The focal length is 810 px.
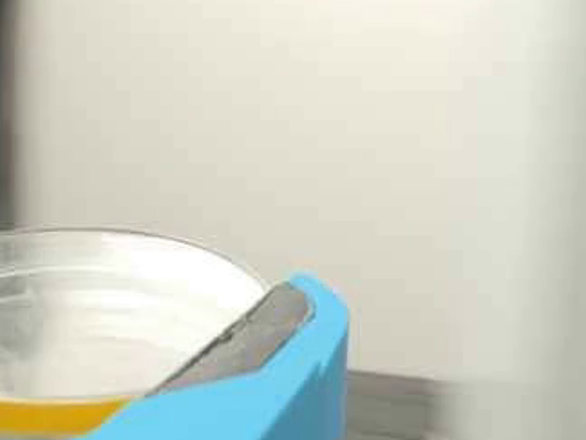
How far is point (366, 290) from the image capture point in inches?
37.96

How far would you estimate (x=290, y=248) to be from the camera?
3.287 feet

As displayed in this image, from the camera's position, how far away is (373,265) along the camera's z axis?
0.962 meters

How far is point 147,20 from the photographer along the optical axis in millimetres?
1051

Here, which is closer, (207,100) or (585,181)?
(585,181)

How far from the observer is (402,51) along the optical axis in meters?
0.952

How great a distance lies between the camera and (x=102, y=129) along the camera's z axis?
1084 mm

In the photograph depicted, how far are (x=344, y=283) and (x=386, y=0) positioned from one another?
33.6 cm

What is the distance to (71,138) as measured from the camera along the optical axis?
1.099 metres

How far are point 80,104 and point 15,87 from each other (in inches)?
3.98

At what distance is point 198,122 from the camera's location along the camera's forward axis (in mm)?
1039

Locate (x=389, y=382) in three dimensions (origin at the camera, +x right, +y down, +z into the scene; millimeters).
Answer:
(99, 166, 829)

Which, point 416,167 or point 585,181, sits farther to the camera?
point 416,167

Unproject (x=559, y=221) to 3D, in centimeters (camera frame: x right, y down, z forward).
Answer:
(9.9, 0.1, 30.3)

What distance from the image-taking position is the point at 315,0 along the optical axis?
3.214 ft

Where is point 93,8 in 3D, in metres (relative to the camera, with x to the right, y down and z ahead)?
(-0.261, -0.277, 1.073)

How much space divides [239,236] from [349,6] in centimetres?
31.1

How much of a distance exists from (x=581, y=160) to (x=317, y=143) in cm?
69.6

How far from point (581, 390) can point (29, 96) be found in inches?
37.85

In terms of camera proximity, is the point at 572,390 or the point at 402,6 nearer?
the point at 572,390

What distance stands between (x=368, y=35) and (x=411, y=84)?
0.079 metres
